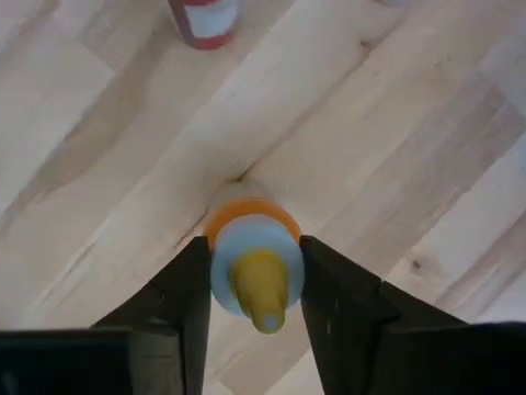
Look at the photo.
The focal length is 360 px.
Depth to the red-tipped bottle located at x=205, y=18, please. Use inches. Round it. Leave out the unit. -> 5
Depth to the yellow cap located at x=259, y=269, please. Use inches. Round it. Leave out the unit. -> 4
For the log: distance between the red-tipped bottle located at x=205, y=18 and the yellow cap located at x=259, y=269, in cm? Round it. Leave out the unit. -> 10
